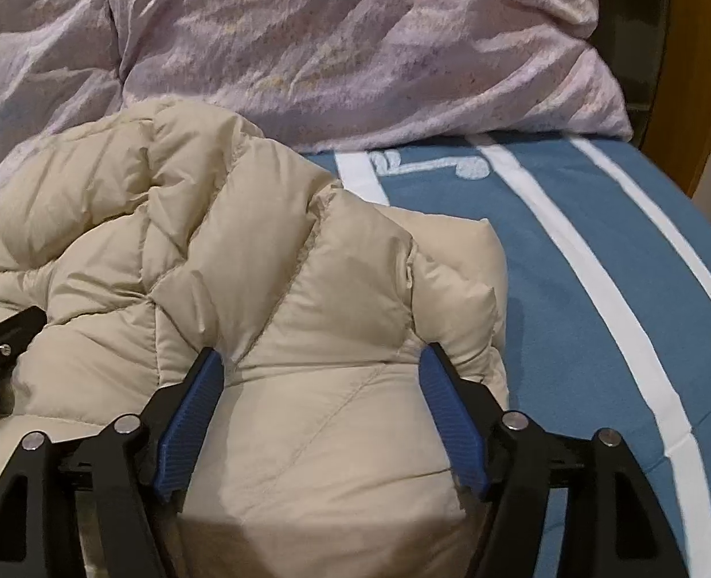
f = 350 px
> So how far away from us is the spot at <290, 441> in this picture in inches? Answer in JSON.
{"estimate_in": 3.7}
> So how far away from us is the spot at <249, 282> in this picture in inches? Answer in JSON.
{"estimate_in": 4.2}
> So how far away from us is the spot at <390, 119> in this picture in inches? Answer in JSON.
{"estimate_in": 11.1}
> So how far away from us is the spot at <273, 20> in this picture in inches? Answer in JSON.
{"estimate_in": 8.6}
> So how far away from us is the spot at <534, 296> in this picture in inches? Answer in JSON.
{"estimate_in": 7.4}
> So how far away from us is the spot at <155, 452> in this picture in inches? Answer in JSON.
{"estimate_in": 2.5}
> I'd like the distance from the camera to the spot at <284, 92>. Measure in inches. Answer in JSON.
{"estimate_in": 10.3}
